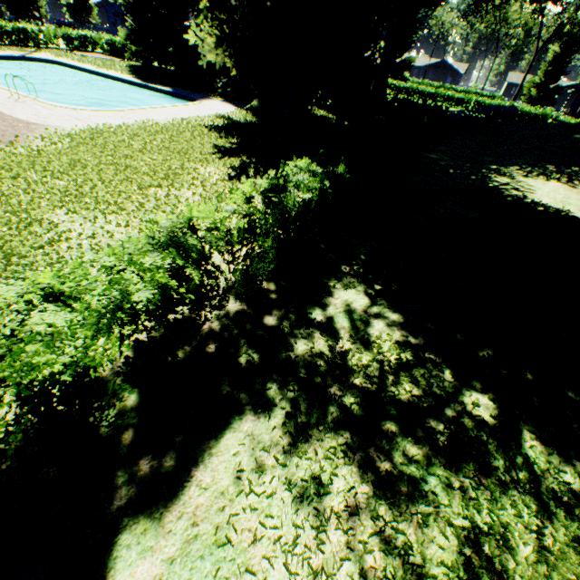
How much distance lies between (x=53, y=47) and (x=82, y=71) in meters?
14.7

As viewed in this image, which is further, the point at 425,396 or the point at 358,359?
the point at 358,359

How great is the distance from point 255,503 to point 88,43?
52.0 meters

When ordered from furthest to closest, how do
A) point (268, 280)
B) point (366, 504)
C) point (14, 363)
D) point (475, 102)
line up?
point (475, 102)
point (268, 280)
point (366, 504)
point (14, 363)

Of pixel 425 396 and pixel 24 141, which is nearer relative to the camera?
pixel 425 396

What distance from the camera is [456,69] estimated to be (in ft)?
259

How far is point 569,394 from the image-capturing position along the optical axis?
173 inches

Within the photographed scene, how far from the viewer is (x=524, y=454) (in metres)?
3.62

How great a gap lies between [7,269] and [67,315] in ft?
13.3

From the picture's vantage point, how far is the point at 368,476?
338 cm

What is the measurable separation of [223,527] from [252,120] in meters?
20.6

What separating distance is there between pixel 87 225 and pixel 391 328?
24.2 ft

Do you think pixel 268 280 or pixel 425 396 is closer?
pixel 425 396

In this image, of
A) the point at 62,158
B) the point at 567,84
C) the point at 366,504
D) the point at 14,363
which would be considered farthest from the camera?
the point at 567,84

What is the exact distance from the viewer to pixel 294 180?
240 inches

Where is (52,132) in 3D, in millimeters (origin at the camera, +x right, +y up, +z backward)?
(-9600, 6345, -11703)

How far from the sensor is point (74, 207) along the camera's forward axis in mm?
7422

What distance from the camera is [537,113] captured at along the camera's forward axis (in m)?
36.0

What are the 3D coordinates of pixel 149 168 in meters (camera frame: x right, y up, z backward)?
(-4.91, 4.27, -10.16)

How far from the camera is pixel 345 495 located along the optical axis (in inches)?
127

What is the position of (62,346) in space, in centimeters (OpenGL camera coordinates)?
(-209, -52, -265)

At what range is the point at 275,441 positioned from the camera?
3674 mm

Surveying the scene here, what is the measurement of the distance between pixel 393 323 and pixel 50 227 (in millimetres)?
7926
